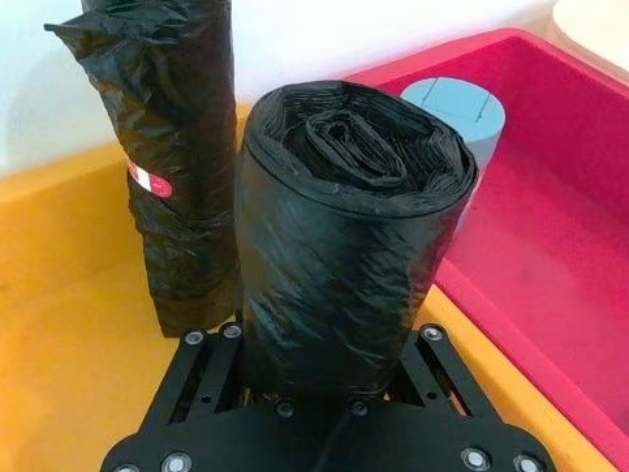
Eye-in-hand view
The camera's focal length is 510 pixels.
> Is the garbage bag near (347, 250) in excess of 200 millimeters from the lens? (Y/N)
N
> Report the point-to-point distance between the surface at (17, 210) and the garbage bag near (347, 250).
Approx. 182 millimeters
> Which is nearer to us in this shot, the surface at (426, 25) or the surface at (155, 157)?
The surface at (155, 157)
